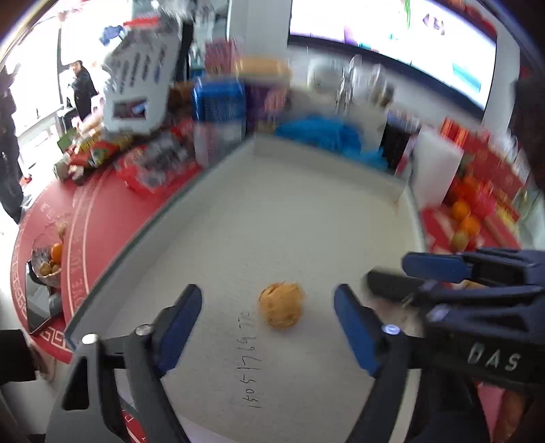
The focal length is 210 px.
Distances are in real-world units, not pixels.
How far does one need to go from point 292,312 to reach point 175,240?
0.107 meters

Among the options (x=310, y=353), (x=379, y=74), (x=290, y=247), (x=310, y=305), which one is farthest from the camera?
(x=379, y=74)

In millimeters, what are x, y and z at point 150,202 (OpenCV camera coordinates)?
(-127, -32, 200)

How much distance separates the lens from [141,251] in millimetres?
124

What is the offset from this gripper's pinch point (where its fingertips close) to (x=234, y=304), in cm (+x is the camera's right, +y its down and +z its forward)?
(-2.2, 1.3, 0.1)

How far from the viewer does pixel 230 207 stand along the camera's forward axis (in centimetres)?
19.7

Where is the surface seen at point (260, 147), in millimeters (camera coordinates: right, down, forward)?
(-8, -109, 252)

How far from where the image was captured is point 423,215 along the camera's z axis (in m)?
0.232

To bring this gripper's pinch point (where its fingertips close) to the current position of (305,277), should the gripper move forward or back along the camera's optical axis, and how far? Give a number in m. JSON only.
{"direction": "forward", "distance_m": 0.021}

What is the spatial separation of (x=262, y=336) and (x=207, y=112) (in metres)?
0.210

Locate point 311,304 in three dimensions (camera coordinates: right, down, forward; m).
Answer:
(0.031, 0.050, 0.137)

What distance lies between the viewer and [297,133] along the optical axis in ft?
0.831

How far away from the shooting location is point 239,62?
188 mm

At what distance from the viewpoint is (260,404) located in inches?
3.51

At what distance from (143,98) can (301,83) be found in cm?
22.7

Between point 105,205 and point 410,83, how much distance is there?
6.785 ft

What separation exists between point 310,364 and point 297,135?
0.254 metres

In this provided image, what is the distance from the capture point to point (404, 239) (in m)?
0.190

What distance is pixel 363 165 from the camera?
224 mm

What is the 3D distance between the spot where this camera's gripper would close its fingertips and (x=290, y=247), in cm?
4.9

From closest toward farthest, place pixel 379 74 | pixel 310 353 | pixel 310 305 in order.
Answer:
pixel 310 353, pixel 310 305, pixel 379 74

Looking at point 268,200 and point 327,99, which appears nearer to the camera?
point 268,200

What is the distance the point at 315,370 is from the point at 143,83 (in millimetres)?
337

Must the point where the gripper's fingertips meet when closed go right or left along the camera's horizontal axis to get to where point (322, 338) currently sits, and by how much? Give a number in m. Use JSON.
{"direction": "right", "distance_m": 0.036}

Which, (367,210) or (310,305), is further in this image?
(367,210)

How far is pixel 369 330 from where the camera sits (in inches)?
2.75
